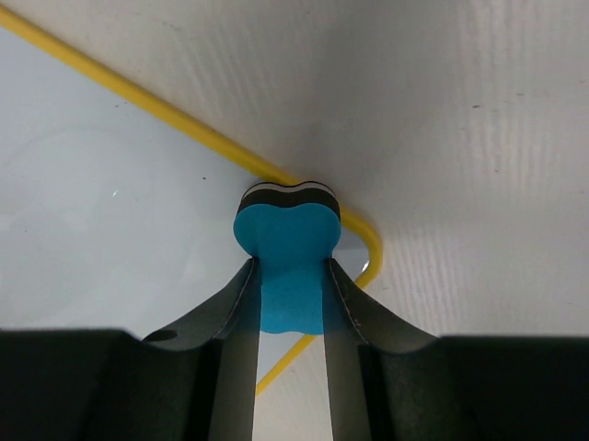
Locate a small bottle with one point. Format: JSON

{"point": null}

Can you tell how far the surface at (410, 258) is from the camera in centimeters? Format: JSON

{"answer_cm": 15.5}

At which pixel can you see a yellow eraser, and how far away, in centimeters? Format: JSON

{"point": null, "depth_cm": null}

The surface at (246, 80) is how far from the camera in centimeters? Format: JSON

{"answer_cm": 13.1}

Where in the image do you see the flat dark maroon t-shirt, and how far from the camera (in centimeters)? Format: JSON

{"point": null, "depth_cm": null}

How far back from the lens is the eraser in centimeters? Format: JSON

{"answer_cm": 14.2}

